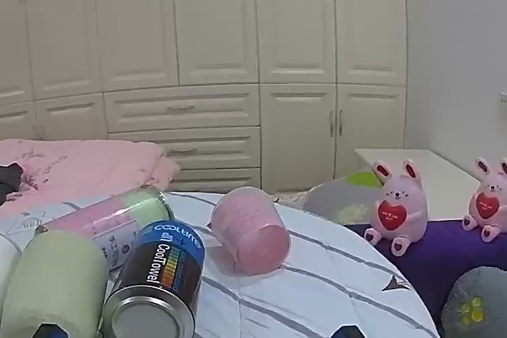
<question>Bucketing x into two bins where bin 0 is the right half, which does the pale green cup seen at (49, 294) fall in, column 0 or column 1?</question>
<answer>column 1</answer>
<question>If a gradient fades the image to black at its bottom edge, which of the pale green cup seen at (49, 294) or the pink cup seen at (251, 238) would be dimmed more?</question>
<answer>the pale green cup</answer>
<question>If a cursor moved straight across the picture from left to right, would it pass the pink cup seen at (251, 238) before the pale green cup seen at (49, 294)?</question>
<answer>no</answer>
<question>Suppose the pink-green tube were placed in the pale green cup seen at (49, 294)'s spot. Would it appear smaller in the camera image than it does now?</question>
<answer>no</answer>
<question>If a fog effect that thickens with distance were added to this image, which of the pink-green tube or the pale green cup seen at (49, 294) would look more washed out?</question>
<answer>the pink-green tube</answer>
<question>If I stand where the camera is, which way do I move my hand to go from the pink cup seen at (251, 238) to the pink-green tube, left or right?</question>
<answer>left</answer>
